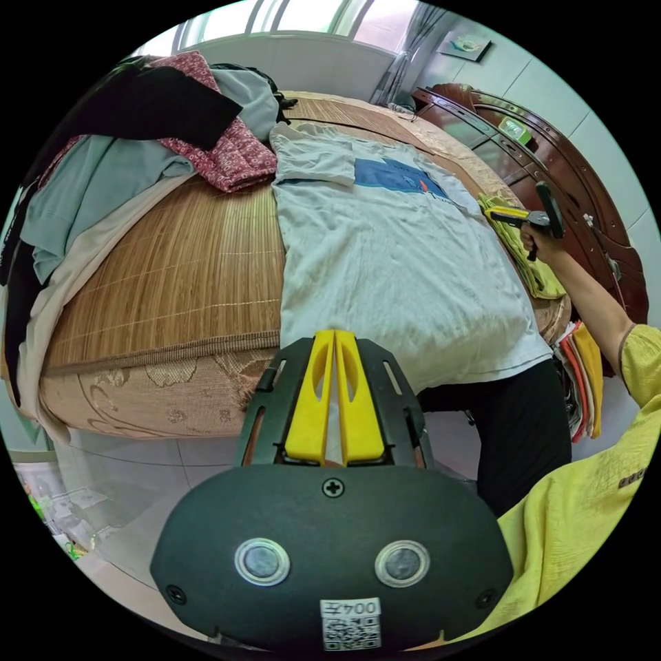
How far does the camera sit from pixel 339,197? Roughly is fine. Estimated at 31 centimeters.
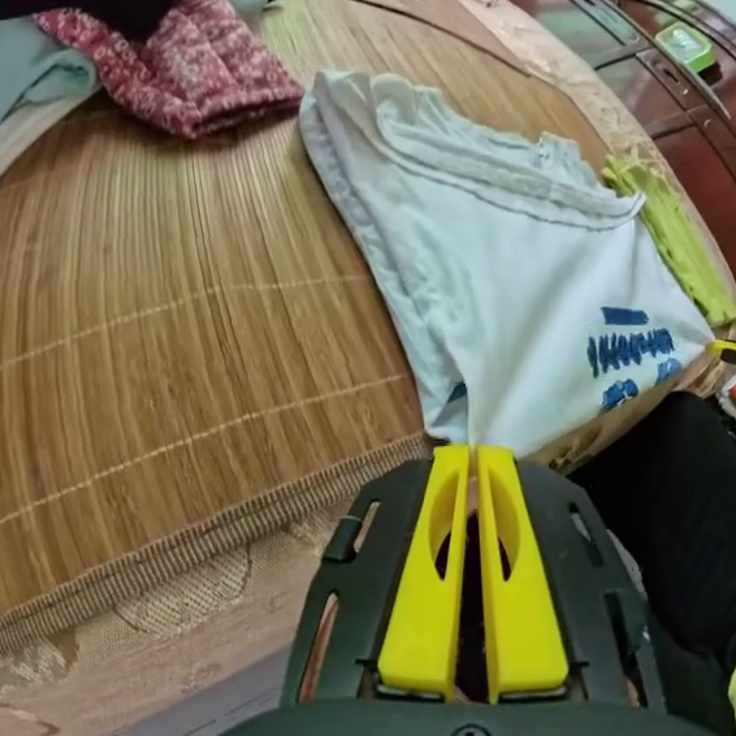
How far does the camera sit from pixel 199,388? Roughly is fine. Estimated at 19 centimeters.
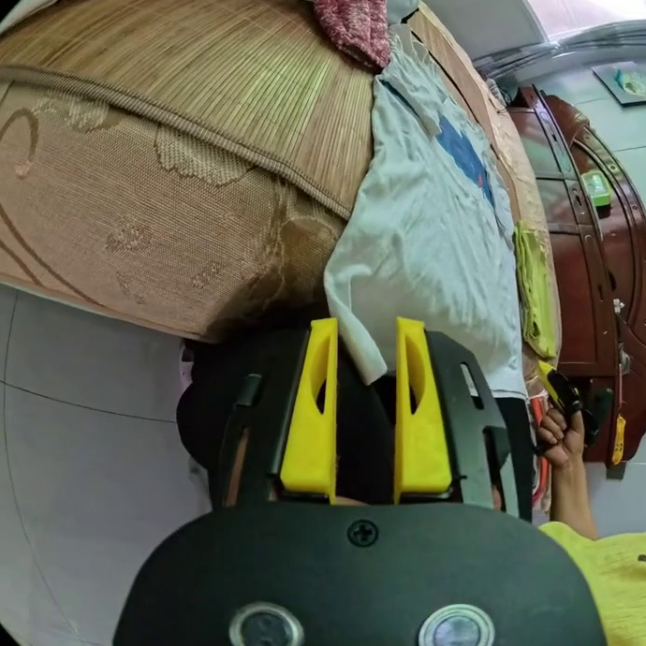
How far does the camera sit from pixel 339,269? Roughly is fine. Estimated at 23 centimeters.
